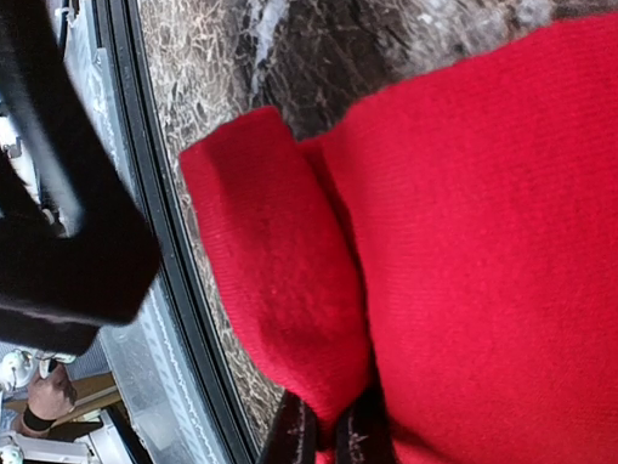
Operator: depth check: the surface at 553,269 beyond the surface at 243,50?
[1] No [2] Yes
Robot: 1
Operator: Which is more close to camera, the surface at 225,457 or the surface at 605,418?
[1] the surface at 605,418 [2] the surface at 225,457
Robot: 1
Operator: In this picture, how far from the camera is the surface at 321,389?
[1] 5 inches [2] 3 inches
Robot: 2
Operator: How far away does the surface at 248,90 sit from the point where this was shot?
[1] 4 inches [2] 2 inches [3] 1 inch [4] 8 inches
Robot: 1
Operator: Is the surface at 153,15 more distant from the camera than 8 inches?
[1] Yes [2] No
Robot: 2
Operator: distance from the surface at 243,50 to the surface at 321,389?
[1] 3 inches [2] 7 inches
Robot: 1
Operator: Please compute the straight-line distance between the surface at 605,418 and the surface at 153,15.
[1] 26 inches [2] 7 inches [3] 14 inches
Robot: 2
